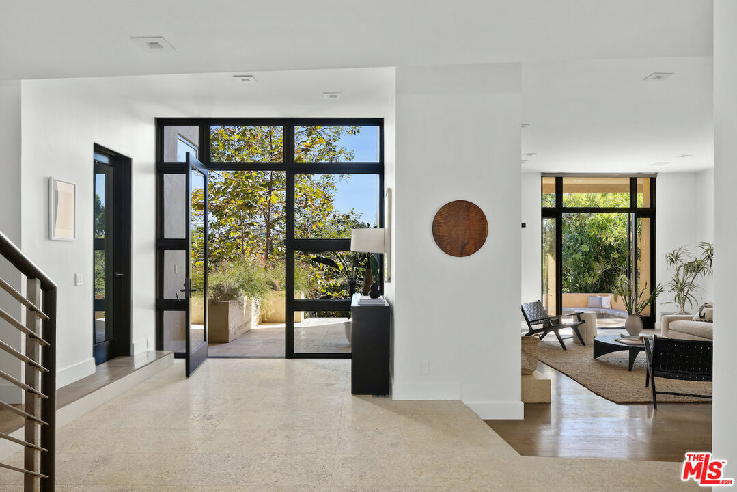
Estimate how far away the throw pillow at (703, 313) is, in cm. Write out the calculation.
Edges: (691, 319), (712, 319)
True span ~ 28.2 cm
Apparent span = 712 - 691 = 21 px
Focal length ~ 520 px
Depth = focal length * true span / apparent span = 520 * 28.2 / 21 = 698.3 cm
